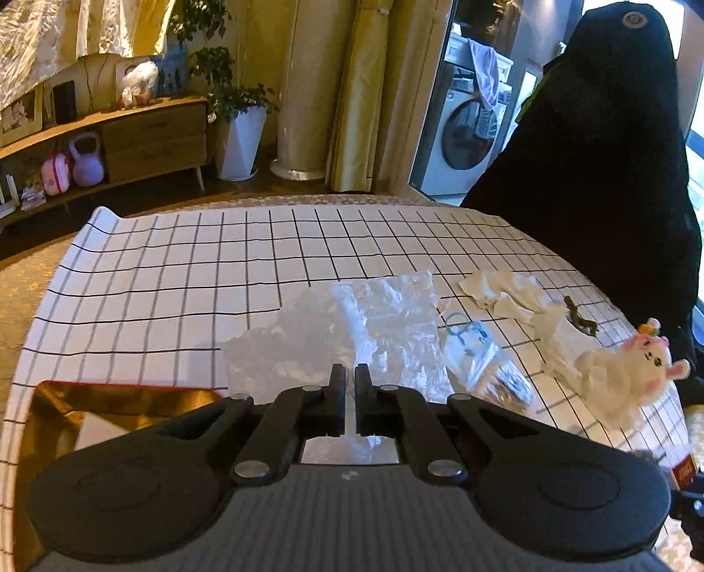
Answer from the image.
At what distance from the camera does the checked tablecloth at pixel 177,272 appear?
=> About 38.6cm
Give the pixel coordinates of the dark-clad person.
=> 594,153
